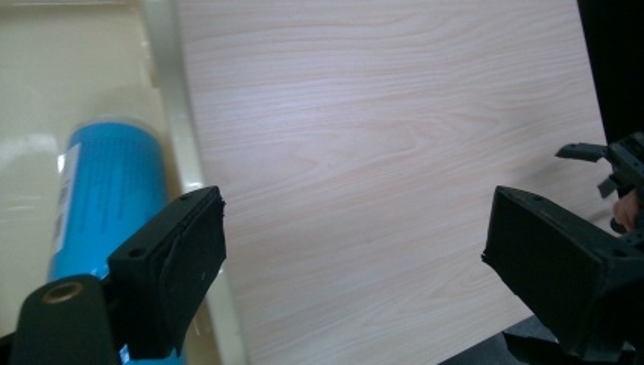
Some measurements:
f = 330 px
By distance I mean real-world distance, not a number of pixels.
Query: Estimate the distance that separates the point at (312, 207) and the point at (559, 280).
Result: 25.2cm
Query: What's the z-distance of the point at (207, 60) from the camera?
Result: 29.1cm
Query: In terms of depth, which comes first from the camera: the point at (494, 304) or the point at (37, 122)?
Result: the point at (37, 122)
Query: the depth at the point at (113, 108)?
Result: 26.7cm
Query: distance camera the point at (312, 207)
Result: 31.7cm
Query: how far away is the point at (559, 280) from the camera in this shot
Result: 7.3cm
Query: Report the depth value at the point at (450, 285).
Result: 36.4cm
